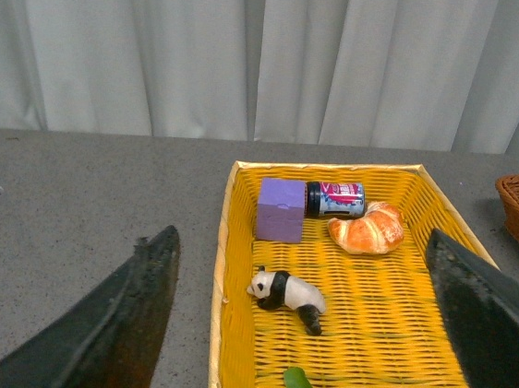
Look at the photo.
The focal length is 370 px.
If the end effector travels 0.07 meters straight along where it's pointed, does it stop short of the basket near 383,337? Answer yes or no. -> Yes
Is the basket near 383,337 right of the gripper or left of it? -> right
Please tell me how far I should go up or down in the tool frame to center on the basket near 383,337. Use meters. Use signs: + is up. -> -0.262
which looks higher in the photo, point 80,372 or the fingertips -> The fingertips
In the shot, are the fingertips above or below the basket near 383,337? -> Above
